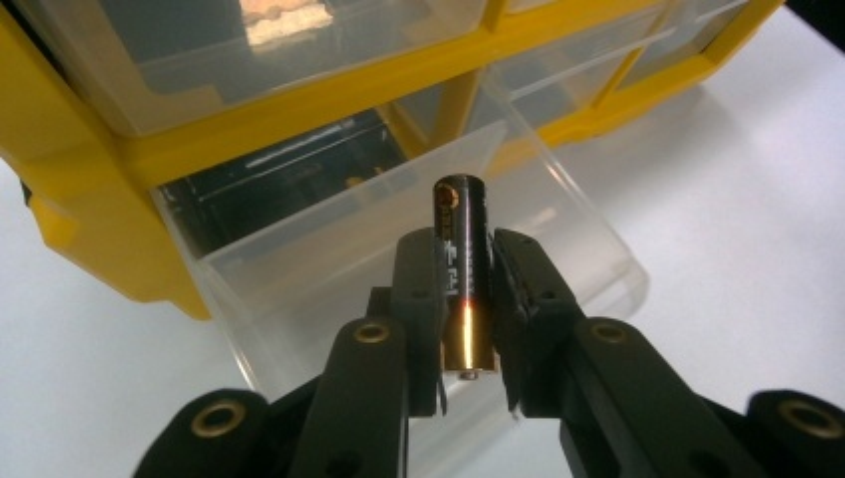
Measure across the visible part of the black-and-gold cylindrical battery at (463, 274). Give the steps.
Real size ≈ 4.3 cm
Endpoints: (458, 175), (470, 376)
Apparent size = √((470 - 458)² + (376 - 175)²) = 201 px
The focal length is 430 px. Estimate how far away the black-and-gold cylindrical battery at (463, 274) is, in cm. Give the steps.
Depth = focal length × real size / apparent size = 430 × 4.3 / 201 = 9.2 cm
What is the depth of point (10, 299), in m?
0.196
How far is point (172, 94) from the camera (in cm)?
10.5
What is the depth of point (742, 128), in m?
0.327
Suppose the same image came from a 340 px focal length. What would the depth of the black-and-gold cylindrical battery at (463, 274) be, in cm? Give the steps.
Depth = focal length × real size / apparent size = 340 × 4.3 / 201 = 7.3 cm
